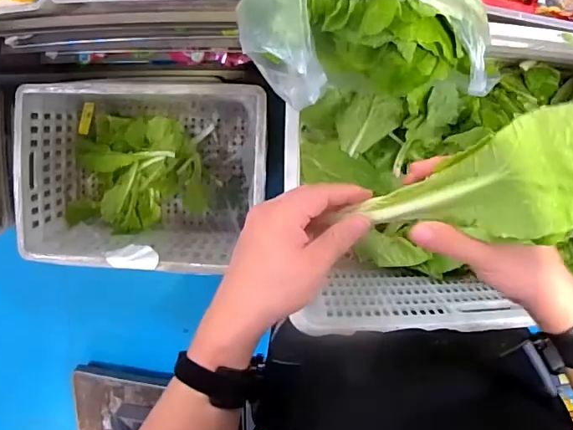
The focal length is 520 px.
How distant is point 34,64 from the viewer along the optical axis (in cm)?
117.2

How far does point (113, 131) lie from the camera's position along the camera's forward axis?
1.134 meters

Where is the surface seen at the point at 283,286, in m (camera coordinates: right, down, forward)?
(-0.003, 0.058, 0.411)

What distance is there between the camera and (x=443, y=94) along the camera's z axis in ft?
2.581

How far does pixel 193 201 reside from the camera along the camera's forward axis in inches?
47.30

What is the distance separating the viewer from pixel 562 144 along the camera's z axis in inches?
12.18

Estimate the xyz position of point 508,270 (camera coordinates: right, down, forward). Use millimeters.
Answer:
(169, 45, 366)

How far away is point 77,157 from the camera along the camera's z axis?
1190 millimetres

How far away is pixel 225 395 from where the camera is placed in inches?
16.02

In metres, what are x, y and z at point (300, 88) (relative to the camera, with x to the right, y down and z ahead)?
(0.013, -0.123, 0.490)

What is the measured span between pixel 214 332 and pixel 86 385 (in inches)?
52.54

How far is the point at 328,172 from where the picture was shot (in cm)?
87.2

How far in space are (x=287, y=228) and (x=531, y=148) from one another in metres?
0.198

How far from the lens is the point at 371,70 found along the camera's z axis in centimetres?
56.3
